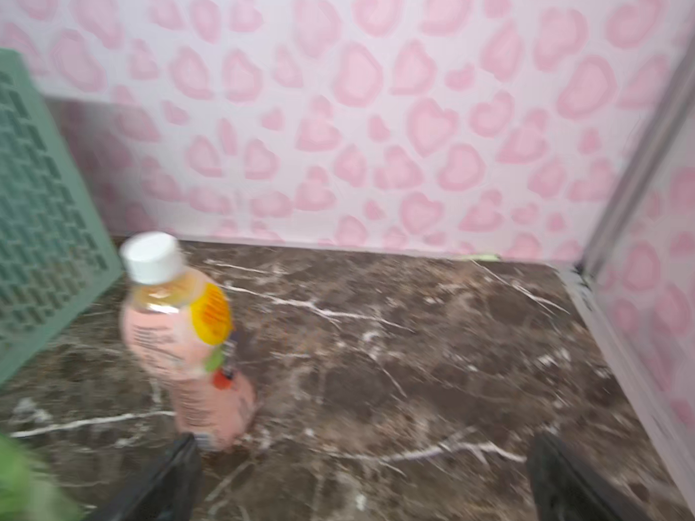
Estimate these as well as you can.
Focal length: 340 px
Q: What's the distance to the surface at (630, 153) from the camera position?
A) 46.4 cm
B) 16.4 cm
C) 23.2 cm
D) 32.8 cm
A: A)
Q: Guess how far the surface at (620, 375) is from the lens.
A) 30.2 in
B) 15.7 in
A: B)
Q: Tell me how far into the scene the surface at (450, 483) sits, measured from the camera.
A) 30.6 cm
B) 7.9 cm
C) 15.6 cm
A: A)
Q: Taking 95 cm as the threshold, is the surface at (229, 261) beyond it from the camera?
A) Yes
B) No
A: B)
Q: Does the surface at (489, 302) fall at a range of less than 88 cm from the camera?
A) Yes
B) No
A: A)
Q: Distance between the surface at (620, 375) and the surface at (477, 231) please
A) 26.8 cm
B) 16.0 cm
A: A)
